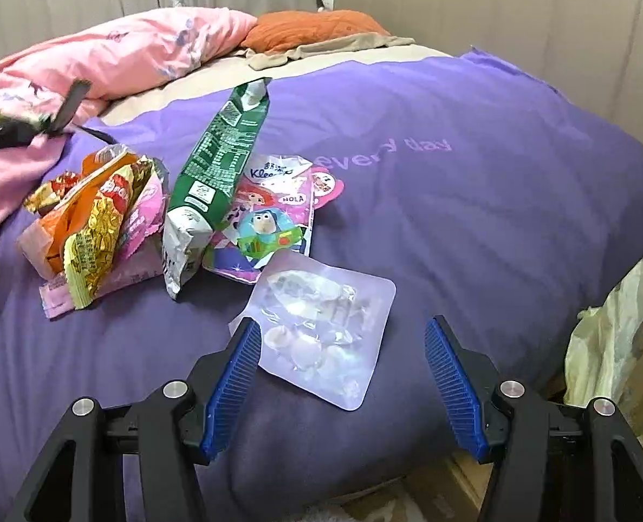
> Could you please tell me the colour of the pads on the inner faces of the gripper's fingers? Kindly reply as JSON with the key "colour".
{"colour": "blue"}
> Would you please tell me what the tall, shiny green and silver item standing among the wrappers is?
It is a green and silver foil packet.
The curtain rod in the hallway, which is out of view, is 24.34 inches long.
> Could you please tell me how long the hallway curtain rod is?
24.34 inches
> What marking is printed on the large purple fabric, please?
Pale lettering including "every day"
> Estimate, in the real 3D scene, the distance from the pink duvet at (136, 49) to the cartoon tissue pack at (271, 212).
Approx. 27 inches
